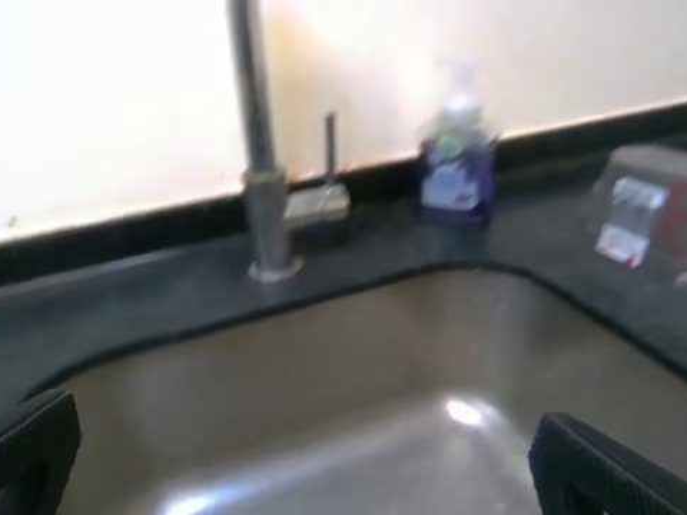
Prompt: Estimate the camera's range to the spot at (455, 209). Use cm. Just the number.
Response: 49.7

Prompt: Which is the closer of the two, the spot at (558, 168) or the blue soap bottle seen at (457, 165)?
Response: blue soap bottle seen at (457, 165)

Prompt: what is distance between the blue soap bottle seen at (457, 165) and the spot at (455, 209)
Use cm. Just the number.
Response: 4.6

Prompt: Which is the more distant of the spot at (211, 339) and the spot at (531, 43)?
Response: spot at (531, 43)

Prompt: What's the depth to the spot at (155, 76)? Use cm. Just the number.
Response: 41.6

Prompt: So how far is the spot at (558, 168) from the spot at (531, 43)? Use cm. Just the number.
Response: 15.2

